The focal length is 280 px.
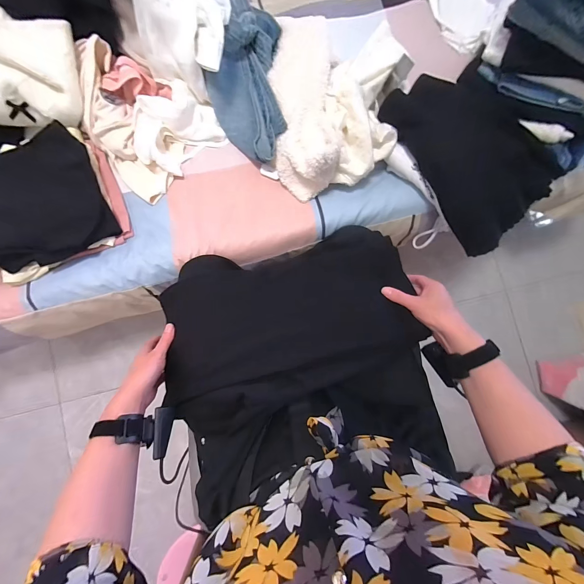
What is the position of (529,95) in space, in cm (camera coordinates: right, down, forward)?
(45.5, -37.6, 53.6)

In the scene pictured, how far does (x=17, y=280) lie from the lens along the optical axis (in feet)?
1.805

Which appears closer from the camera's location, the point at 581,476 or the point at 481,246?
the point at 581,476

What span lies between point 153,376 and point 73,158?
0.482 m

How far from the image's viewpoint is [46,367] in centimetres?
96.6

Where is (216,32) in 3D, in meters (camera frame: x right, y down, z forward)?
(-0.140, -0.481, 0.517)

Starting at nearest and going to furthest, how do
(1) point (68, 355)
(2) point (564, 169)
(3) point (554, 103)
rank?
(3) point (554, 103) → (2) point (564, 169) → (1) point (68, 355)

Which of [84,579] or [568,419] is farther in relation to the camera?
[568,419]

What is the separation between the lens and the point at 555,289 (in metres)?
1.065

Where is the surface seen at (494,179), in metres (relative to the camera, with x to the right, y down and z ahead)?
(0.409, -0.228, 0.566)

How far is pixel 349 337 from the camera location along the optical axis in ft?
1.584

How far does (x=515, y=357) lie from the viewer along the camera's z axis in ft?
3.421

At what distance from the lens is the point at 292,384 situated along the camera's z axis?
42.7 cm

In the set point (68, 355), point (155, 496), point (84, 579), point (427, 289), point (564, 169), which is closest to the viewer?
point (84, 579)

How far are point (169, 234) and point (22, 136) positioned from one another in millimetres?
404

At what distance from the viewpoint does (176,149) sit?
2.070 feet

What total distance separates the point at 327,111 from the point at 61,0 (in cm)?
53.3

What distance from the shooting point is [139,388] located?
405 millimetres

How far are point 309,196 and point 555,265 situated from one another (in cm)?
106.0

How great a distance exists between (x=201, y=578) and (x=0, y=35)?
0.867 m

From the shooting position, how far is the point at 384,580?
0.632 feet

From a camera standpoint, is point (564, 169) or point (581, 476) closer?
point (581, 476)

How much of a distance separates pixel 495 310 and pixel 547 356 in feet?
0.723
